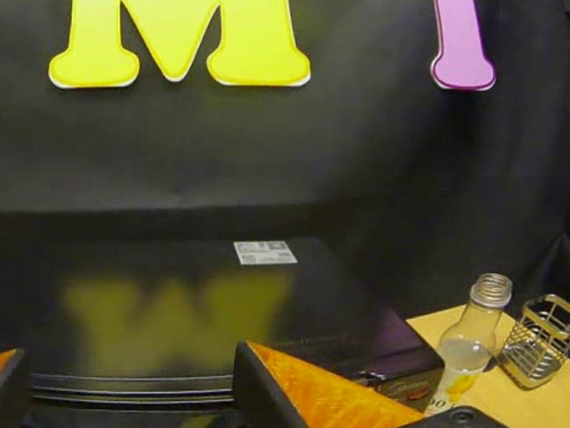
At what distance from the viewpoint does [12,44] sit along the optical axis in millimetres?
396

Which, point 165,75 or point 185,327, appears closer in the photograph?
point 185,327

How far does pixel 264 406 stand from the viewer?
12.0cm

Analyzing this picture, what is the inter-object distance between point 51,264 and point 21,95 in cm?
28.1

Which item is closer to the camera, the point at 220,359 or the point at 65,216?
the point at 220,359

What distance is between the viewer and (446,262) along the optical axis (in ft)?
2.420

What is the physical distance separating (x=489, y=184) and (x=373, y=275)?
0.301m

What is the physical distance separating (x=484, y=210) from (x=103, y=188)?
0.659 meters

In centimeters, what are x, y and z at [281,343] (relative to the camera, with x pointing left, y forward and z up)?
(-0.2, 22.0, -7.7)

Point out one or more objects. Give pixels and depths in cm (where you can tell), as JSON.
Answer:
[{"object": "glass bottle", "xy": [468, 342]}, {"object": "oven", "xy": [140, 339], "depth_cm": 21.0}, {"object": "wire holder", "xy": [544, 339]}]

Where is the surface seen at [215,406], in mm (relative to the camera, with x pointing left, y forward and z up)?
(24, 173, -98)

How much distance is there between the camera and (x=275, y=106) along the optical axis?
21.59 inches

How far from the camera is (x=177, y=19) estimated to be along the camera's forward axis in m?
0.482

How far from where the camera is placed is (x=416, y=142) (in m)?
0.645

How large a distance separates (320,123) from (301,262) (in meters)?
0.307

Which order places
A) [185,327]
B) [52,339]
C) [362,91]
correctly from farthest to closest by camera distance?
[362,91] > [185,327] > [52,339]

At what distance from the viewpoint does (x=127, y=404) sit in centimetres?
16.2

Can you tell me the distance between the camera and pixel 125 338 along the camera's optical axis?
209 mm
